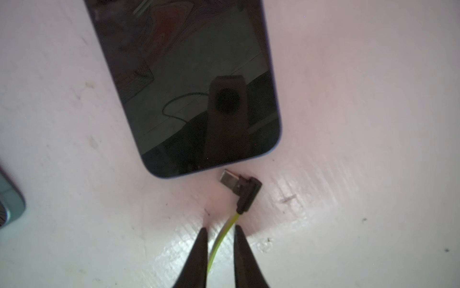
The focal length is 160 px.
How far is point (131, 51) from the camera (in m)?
0.073
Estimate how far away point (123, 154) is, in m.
0.090
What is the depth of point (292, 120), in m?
0.083
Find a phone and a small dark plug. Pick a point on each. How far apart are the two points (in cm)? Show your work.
Phone: pixel (187, 51), depth ≈ 7.2 cm
Small dark plug: pixel (245, 187), depth ≈ 9.0 cm
Offset in the image plane ≈ 6.7 cm
Depth offset = 9.0 − 7.2 = 1.8 cm
Distance = √(offset in the image plane² + depth offset²) = √(6.7² + 1.8²) = 6.9 cm
